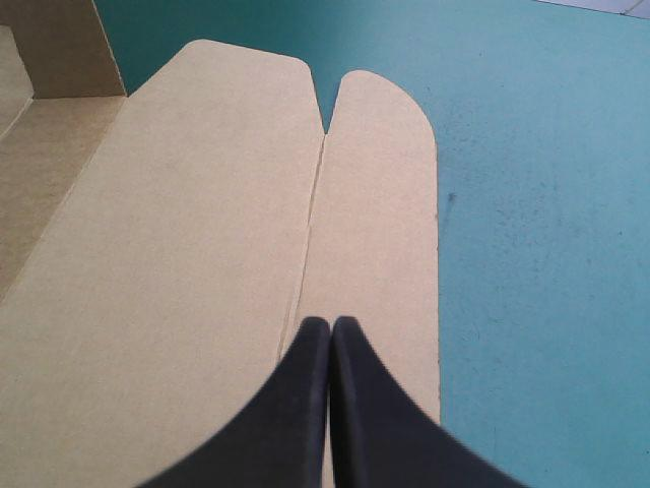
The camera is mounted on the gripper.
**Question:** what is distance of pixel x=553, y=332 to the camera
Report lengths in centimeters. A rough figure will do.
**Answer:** roughly 34 centimeters

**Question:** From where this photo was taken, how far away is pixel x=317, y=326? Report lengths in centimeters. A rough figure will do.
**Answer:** roughly 11 centimeters

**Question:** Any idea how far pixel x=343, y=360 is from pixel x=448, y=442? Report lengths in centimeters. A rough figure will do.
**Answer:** roughly 3 centimeters

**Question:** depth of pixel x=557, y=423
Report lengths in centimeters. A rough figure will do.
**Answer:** roughly 30 centimeters

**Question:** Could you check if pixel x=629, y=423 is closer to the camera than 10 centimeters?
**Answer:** no

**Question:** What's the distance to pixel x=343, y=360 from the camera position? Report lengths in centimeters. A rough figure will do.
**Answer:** roughly 10 centimeters

